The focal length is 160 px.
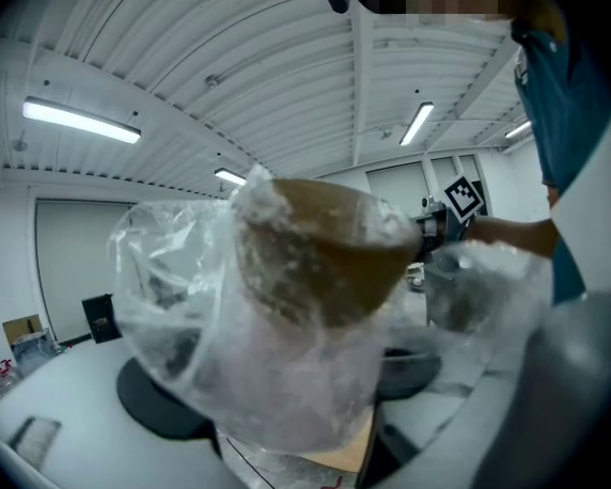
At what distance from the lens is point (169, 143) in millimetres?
1530

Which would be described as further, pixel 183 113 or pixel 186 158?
pixel 186 158

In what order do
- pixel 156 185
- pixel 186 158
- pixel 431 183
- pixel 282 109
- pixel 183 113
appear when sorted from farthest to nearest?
pixel 431 183
pixel 156 185
pixel 186 158
pixel 282 109
pixel 183 113

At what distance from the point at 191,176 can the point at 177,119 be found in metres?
1.743

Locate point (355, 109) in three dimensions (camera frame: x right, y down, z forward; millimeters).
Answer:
(728, -1876, 1817)

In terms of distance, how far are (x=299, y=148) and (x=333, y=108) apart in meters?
1.076

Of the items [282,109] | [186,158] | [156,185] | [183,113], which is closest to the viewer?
[183,113]

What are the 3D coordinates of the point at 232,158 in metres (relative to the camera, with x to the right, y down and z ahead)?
(-1.126, -1.356, 2.178)

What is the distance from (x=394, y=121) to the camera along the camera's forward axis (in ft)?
7.335

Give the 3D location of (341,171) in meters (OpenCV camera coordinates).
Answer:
(0.955, -1.909, 3.966)

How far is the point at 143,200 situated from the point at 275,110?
2.931 m

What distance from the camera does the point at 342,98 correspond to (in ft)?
5.400

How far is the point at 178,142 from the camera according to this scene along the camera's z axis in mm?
1597

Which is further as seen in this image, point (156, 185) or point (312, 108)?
point (156, 185)

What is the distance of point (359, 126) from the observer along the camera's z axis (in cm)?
208.3

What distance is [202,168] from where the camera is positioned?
2453 millimetres

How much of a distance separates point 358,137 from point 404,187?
217.8cm

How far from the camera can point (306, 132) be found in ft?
7.537

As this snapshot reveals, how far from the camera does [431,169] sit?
349.3 cm

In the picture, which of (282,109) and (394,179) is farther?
(394,179)

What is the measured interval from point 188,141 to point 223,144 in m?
0.509

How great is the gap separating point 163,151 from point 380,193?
14.987 ft

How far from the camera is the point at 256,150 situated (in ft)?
8.065
